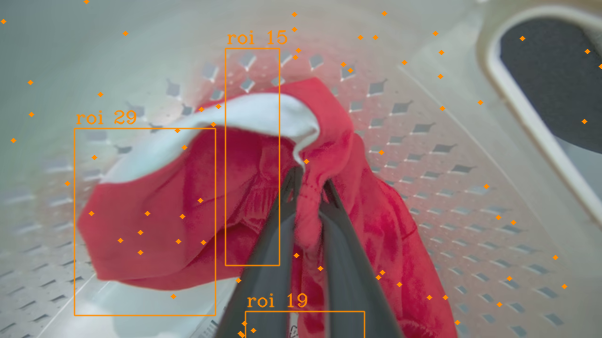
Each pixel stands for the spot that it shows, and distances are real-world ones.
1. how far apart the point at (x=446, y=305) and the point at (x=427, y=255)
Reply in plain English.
Around 0.032 m.
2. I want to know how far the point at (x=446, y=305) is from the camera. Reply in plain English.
Roughly 0.139 m.
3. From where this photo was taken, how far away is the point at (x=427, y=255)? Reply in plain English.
Close to 0.144 m.
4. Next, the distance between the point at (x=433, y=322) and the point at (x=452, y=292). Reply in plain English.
That's roughly 0.024 m.
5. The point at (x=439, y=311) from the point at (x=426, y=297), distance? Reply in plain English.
Straight line: 0.013 m.
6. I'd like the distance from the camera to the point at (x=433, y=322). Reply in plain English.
The camera is 0.135 m from the point at (x=433, y=322).
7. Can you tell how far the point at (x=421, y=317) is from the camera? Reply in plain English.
0.136 m.
